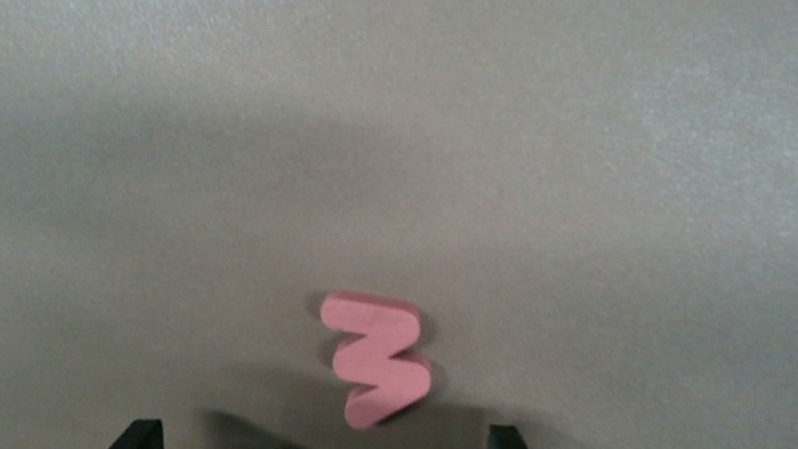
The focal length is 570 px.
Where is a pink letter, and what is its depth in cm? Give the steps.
Pixel: (389, 324)
Edges: (364, 294), (393, 412)
Span in pixels = √((393 - 364)² + (412 - 294)²) = 122 px
Physical span ≈ 3.1 cm
Distance from the camera = focal length × physical span / span in pixels = 570 × 3.1 / 122 = 14.5 cm
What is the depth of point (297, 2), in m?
0.139
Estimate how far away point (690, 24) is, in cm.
13.0
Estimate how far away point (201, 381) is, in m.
0.159
